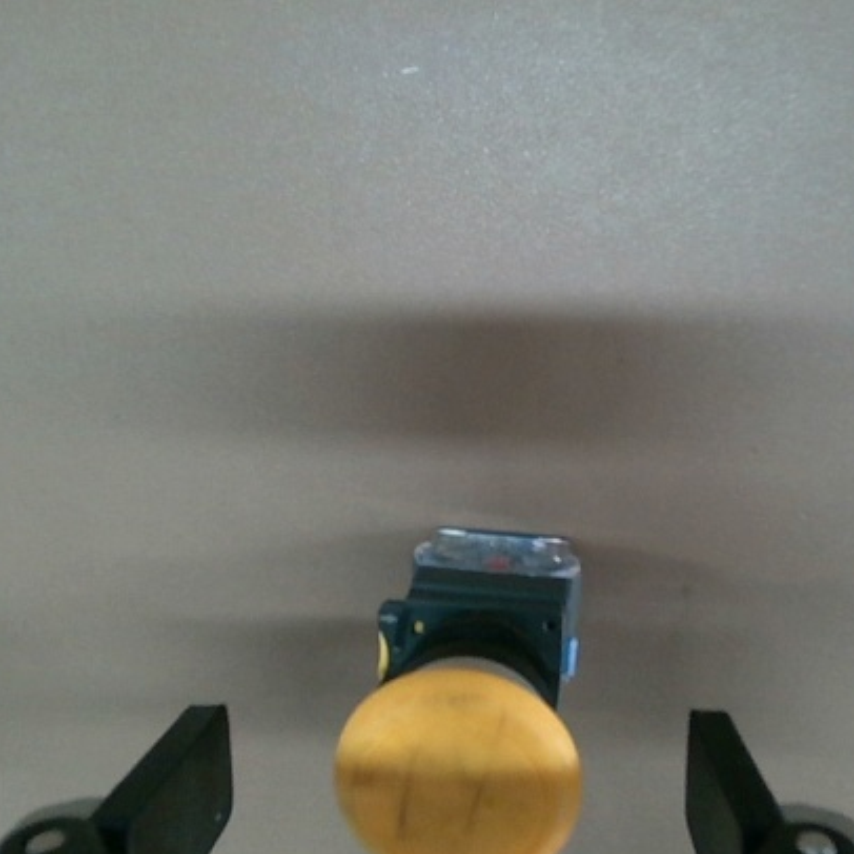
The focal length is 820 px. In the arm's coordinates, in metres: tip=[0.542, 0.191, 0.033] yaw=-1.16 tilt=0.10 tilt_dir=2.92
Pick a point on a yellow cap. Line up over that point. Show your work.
Yellow cap: pixel (457, 773)
Where the gripper would land: (466, 735)
Error right in the image: about 0.004 m
Error up in the image: about 0.018 m (measured parallel to the ground, though from here the point appears below the landing spot)
Image right, in the arm's axes = (cos(yaw), sin(yaw)) = (cos(-1.16), sin(-1.16)) = (0.399, -0.917)
Image up, in the arm's axes = (-sin(yaw), cos(yaw)) = (0.917, 0.399)
Move = error right * image right + error up * image up = 0.004 * (0.399, -0.917) + 0.018 * (0.917, 0.399) = (0.018, 0.004) m
Target = tip + move = (0.542, 0.191) + (0.018, 0.004) = (0.560, 0.195) m
Length of the move = sqrt(0.018^2 + 0.004^2) = 0.018 m
Already lined up (within 0.02 m)? 0.018 < 0.02, so yes
